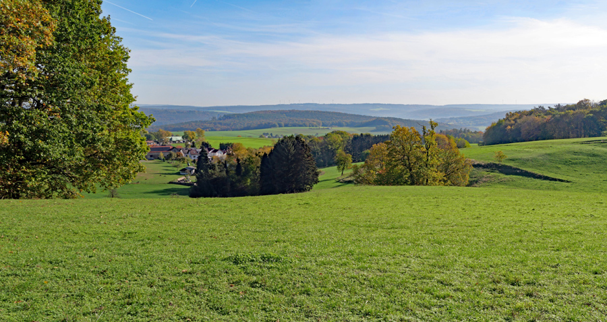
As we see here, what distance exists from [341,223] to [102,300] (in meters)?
12.6

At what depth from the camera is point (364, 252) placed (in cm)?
1271

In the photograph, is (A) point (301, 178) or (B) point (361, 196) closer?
(B) point (361, 196)

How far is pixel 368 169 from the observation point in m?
62.3

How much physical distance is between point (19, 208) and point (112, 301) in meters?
16.4

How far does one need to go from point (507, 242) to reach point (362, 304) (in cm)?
926

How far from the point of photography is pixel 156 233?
15844 mm

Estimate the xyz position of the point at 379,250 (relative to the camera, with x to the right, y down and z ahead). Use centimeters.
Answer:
(302, 357, 1302)

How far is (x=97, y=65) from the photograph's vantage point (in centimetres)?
2536

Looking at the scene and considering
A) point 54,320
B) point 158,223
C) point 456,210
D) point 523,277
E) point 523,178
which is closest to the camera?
point 54,320

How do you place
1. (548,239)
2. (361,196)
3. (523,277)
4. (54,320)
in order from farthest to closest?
1. (361,196)
2. (548,239)
3. (523,277)
4. (54,320)

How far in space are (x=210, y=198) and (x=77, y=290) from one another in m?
21.8

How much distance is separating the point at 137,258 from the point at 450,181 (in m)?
51.5

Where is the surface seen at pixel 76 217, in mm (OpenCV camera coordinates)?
(-12793, 3193, 18422)

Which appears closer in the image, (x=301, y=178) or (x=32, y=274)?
(x=32, y=274)

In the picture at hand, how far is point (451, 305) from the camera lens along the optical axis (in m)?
8.52

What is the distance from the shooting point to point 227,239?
1505 cm

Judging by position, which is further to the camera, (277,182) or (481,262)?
(277,182)

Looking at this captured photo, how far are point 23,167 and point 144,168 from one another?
9.38m

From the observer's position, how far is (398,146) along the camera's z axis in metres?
52.3

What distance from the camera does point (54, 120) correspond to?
20.8m

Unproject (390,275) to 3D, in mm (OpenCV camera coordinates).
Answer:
(2773, 3640, 10375)

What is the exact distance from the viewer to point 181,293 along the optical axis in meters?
9.18
